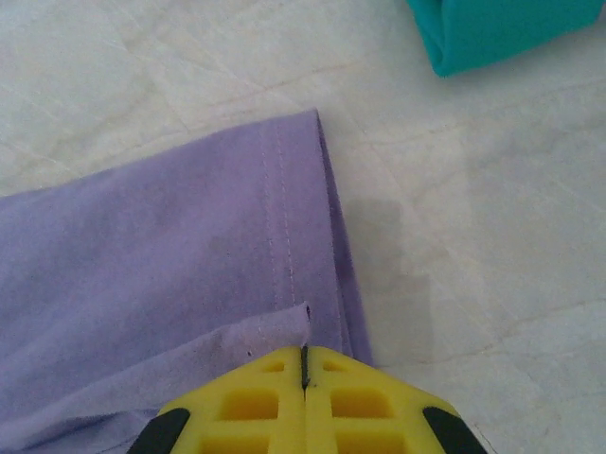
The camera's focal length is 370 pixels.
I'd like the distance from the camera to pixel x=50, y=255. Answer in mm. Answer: The depth is 156 mm.
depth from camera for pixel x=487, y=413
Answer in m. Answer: Close to 0.135 m.
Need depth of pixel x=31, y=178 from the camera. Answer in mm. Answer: About 167 mm.
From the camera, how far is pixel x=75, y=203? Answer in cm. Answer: 15.7 cm.
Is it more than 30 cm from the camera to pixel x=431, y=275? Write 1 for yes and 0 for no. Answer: 0
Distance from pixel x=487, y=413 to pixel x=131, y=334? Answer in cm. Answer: Somewhere around 13.8 cm.
